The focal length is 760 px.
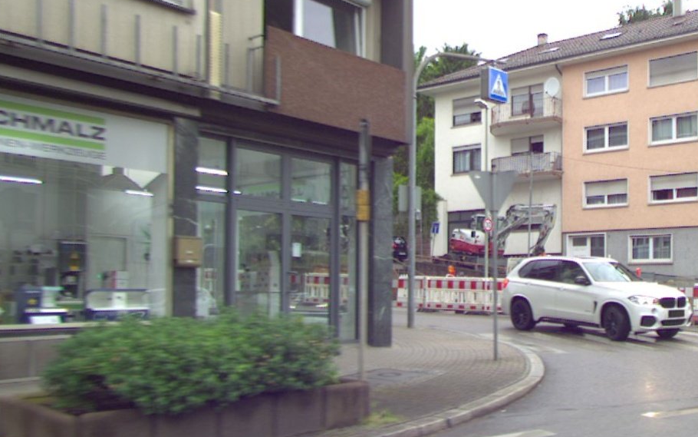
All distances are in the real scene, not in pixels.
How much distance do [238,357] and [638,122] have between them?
3384 cm

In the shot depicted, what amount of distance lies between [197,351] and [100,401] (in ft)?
3.01

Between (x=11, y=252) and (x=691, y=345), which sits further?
(x=11, y=252)

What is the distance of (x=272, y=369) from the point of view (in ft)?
20.5

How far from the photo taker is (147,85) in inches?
413

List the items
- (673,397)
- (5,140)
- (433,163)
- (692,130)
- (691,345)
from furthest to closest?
(433,163) → (692,130) → (691,345) → (5,140) → (673,397)

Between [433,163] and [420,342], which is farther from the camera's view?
[433,163]

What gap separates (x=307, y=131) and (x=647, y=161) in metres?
27.6

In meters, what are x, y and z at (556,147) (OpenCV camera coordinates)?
(11.05, -3.63, 39.63)

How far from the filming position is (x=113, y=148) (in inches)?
411

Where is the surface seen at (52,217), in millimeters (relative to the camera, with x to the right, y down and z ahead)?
(-5949, 30, 16706)

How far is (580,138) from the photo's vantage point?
38.2 metres

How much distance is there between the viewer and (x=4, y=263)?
16016 millimetres

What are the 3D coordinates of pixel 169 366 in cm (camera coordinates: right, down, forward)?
(-126, 103, 567)

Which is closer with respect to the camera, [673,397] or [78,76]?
[673,397]

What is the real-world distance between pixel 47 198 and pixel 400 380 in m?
10.2

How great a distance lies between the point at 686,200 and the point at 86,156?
99.5 ft

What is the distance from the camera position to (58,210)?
16.8 metres

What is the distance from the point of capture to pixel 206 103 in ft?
36.4

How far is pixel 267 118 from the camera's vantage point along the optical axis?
11.8m

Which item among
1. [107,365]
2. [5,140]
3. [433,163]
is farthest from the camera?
[433,163]

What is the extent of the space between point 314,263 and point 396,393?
2405 cm

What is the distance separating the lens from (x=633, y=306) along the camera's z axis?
48.8 ft
